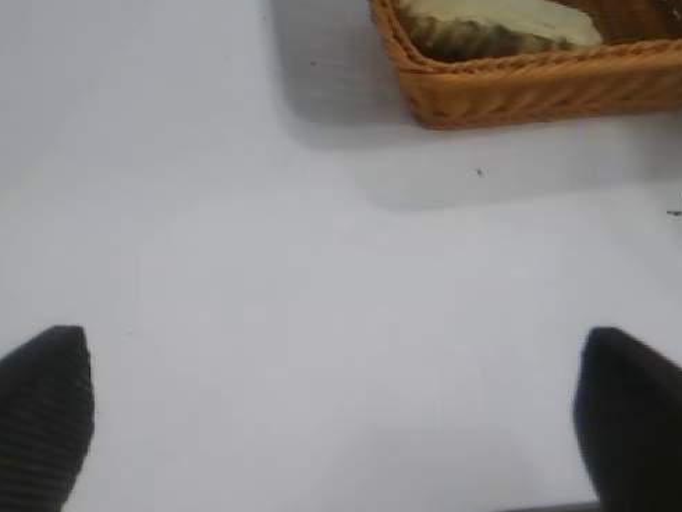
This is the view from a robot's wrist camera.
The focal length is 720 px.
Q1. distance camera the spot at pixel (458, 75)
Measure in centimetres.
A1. Around 35.9 centimetres.

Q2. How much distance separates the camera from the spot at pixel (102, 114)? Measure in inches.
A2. It's about 17.2 inches away.

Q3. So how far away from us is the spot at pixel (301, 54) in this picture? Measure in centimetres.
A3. Estimated at 47.0 centimetres.

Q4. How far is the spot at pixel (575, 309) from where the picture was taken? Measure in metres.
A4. 0.370 metres.

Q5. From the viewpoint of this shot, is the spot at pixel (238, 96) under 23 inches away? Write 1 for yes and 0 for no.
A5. 1

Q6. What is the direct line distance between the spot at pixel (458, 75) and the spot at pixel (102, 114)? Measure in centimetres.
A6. Best guess: 21.9 centimetres.

